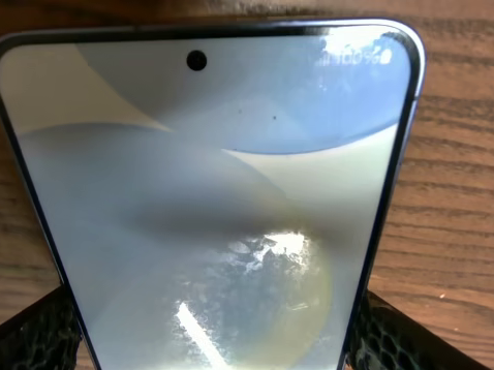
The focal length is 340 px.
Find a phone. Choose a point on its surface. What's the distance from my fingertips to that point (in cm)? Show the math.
Where the fingertips would meet: at (217, 305), depth ≈ 9.5 cm
Phone: at (207, 137), depth ≈ 6.5 cm
Ahead = object depth - fingertip depth = 6.5 - 9.5 = -3.0 cm
Right of the fingertips ≈ -0.2 cm
Down from the fingertips ≈ -4.3 cm
Straight-line distance = √(ahead² + right² + down²) = √((-3.0)² + (-0.2)² + (-4.3)²) = 5.2 cm
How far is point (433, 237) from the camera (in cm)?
10.6
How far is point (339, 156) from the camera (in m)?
0.07
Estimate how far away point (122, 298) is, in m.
0.09
